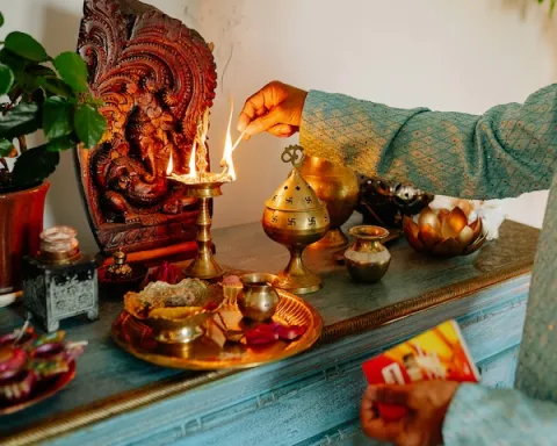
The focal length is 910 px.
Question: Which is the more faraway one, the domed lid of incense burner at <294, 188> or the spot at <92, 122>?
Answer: The farther one is the domed lid of incense burner at <294, 188>.

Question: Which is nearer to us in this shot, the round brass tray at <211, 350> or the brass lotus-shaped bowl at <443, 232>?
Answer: Pretty sure it's the round brass tray.

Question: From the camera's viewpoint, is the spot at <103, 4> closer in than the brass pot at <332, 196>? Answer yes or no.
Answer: Yes

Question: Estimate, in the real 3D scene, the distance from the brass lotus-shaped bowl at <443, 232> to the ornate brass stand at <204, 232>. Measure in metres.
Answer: Roughly 0.39 meters in a straight line.

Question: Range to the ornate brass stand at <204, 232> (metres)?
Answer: The camera is 1.31 meters from the ornate brass stand at <204, 232>.

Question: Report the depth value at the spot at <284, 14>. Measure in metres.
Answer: It's about 1.62 meters away.

